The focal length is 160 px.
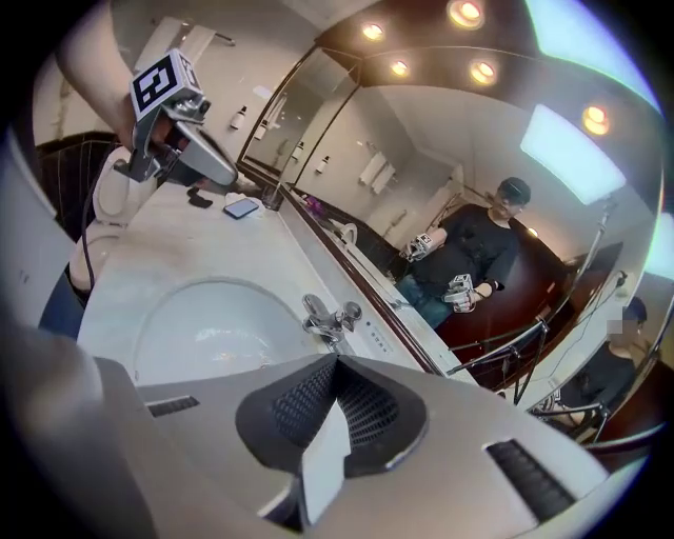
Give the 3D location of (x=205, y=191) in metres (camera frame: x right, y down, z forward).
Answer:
(-0.623, -0.389, 0.542)

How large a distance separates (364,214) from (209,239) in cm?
179.4

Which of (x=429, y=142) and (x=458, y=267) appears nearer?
(x=458, y=267)

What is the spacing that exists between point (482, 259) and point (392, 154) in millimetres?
1446

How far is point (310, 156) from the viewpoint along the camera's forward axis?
1.123 metres

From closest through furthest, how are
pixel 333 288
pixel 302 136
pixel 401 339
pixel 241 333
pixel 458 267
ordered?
pixel 241 333 → pixel 401 339 → pixel 333 288 → pixel 458 267 → pixel 302 136

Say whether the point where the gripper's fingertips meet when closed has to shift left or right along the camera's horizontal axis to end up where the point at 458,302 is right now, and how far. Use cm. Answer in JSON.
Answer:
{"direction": "right", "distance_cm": 47.9}

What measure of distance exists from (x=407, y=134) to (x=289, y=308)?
206.4cm

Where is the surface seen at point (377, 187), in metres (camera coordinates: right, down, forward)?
(0.414, -0.986, 1.619)

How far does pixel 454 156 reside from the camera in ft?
4.017

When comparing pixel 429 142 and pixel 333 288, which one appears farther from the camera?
pixel 429 142

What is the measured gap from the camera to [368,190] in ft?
5.350

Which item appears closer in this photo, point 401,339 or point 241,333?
point 241,333

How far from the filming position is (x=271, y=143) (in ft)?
3.228

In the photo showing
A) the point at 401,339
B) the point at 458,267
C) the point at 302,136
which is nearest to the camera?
the point at 401,339

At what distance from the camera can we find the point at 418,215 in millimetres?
1608

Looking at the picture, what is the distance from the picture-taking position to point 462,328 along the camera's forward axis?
1.028 m

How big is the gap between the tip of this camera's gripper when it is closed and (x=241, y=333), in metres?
0.257

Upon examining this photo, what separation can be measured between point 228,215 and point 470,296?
3.348 feet

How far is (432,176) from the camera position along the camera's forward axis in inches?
57.94

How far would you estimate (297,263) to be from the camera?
0.558 m

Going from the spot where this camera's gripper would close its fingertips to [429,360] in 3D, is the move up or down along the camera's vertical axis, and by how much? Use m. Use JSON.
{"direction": "down", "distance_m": 0.144}

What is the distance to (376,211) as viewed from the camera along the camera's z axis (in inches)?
74.88

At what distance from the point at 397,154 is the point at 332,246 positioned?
5.531 feet

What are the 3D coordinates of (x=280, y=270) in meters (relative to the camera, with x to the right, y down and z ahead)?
(-0.190, -0.016, 0.478)

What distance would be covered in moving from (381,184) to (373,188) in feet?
0.365

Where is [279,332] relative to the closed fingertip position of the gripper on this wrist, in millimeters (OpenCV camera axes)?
(-127, 72, 215)
